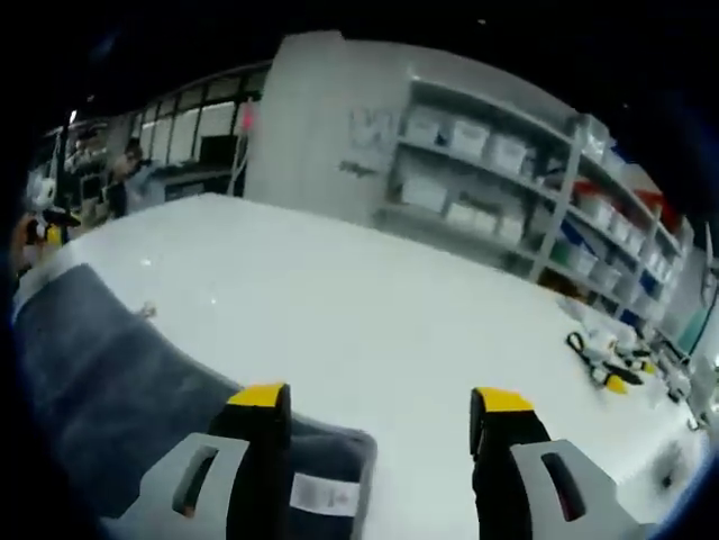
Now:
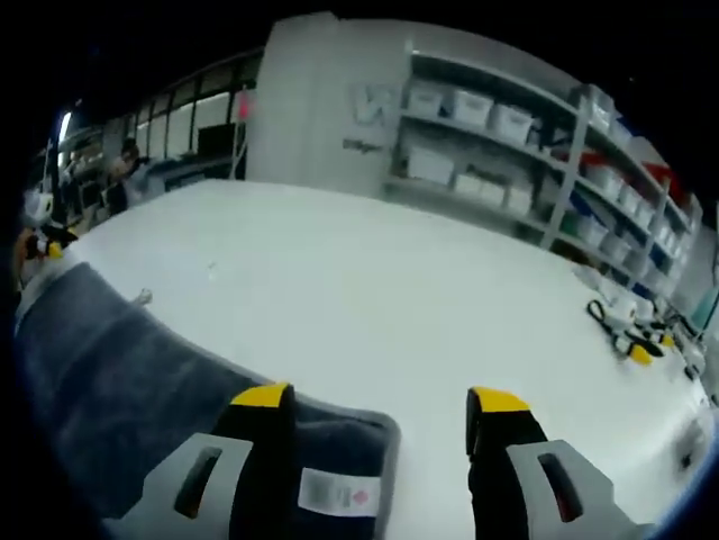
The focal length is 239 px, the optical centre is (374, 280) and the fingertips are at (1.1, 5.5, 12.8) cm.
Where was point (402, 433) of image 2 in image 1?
[379, 447]
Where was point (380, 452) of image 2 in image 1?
[360, 463]
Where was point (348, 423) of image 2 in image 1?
[333, 437]
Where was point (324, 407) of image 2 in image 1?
[311, 423]
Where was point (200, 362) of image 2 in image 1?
[200, 377]
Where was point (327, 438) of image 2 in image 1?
[314, 449]
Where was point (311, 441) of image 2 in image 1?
[301, 451]
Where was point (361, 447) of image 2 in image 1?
[343, 457]
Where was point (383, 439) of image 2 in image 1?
[363, 452]
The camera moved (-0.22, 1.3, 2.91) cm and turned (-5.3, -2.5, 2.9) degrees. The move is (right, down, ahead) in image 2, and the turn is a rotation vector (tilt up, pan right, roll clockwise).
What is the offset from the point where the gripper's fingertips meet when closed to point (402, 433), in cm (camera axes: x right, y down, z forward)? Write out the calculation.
Same point in image 1: (379, 447)
Lens distortion: too large to triangulate
Depth by eye ≈ 16.3 cm
Right of the camera ≈ 2.2 cm
Down from the camera ≈ 12.3 cm
Offset = (right, down, depth) - fingertips = (2.2, 12.3, 16.3) - (1.1, 5.5, 12.8) = (1.1, 6.8, 3.5) cm
If I closed now, would that point be between the fingertips? no
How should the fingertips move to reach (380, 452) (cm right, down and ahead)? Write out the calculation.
Same point in image 1: (360, 463)
Lens distortion: too large to triangulate
Depth by eye ≈ 13.4 cm
Right of the camera ≈ 0.4 cm
Down from the camera ≈ 11.9 cm
Offset = (right, down, depth) - fingertips = (0.4, 11.9, 13.4) - (1.1, 5.5, 12.8) = (-0.7, 6.4, 0.6) cm
If I closed now, would that point be between the fingertips? no
